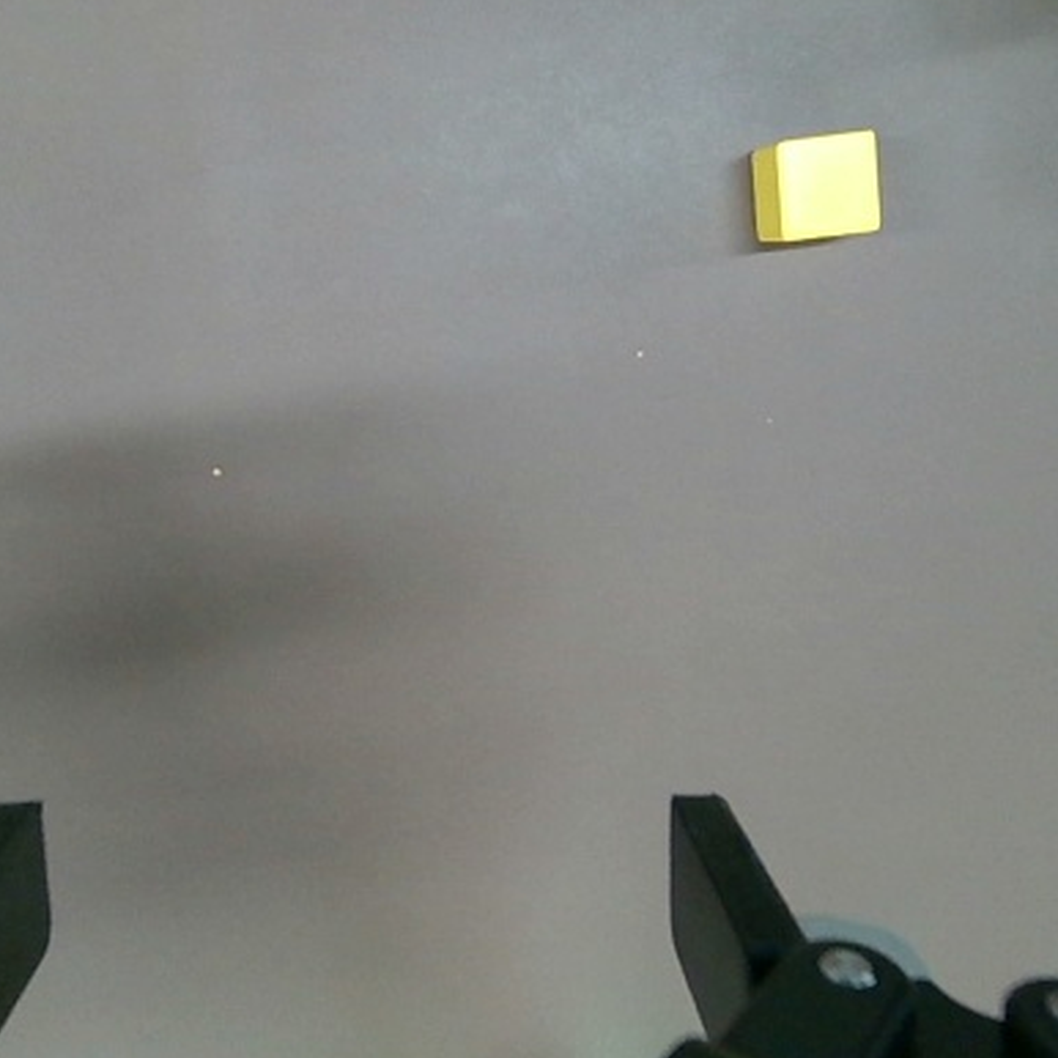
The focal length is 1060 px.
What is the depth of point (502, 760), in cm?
63.0
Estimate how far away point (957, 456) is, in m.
0.595
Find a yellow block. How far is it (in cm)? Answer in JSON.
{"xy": [820, 190], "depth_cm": 52.7}
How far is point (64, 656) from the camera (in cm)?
62.5
